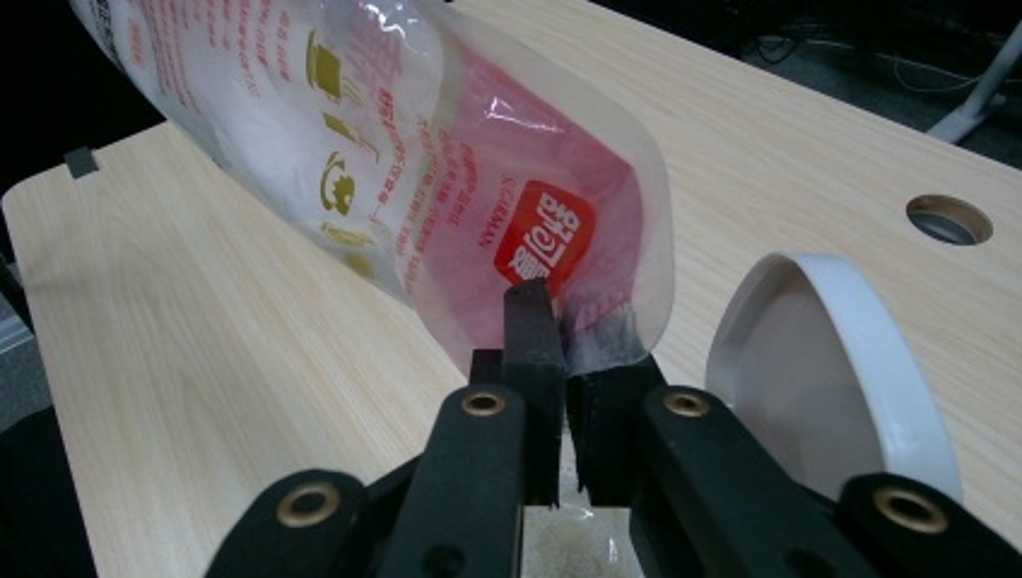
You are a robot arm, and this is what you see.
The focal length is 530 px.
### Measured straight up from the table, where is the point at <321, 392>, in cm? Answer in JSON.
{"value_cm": 0.0}

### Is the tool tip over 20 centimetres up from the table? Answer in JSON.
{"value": false}

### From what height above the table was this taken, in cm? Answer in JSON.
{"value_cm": 26.6}

